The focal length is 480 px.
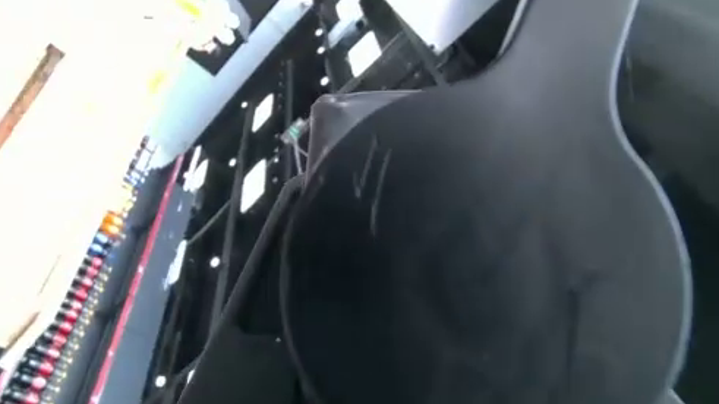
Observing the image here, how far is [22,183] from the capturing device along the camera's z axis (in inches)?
26.23

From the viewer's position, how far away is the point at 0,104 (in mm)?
536

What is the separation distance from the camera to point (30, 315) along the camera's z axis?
2.347 feet

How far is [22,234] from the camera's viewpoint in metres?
0.703

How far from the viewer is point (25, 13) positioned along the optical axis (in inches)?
20.15

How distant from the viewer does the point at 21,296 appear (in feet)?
2.298

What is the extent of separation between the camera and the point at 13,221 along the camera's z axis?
2.249 ft

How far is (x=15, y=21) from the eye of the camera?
0.500 metres
